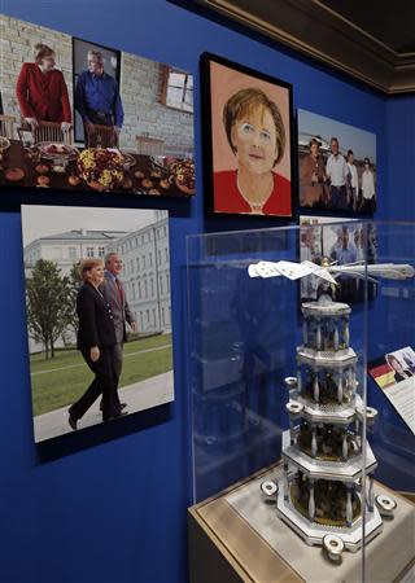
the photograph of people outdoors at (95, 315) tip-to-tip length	2.0 ft
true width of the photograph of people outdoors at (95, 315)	1.3 ft
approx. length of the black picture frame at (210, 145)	1.8 ft
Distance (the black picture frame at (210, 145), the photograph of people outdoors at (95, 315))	2.2 ft
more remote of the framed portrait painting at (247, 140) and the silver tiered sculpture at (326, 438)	the framed portrait painting
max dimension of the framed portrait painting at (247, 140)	1.7 ft
